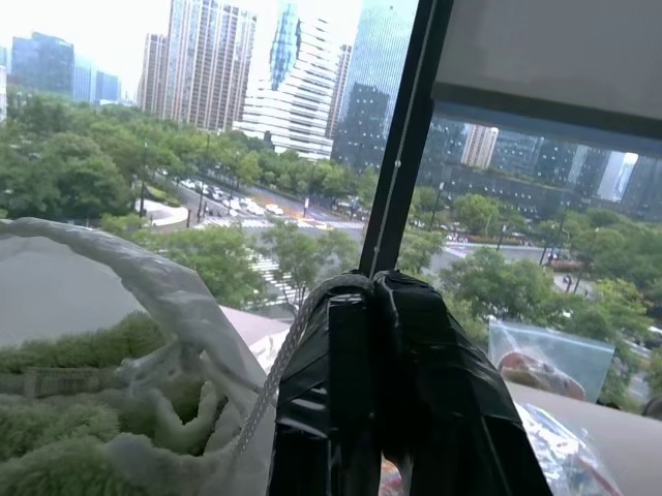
the spot at (114,464) minus the spot at (288,369) depth (centimetres) = 9.1
sensor-to-spot at (72,113) distance (centimetres) = 95.7
the spot at (327,320) camera depth (centimetres) = 7.2
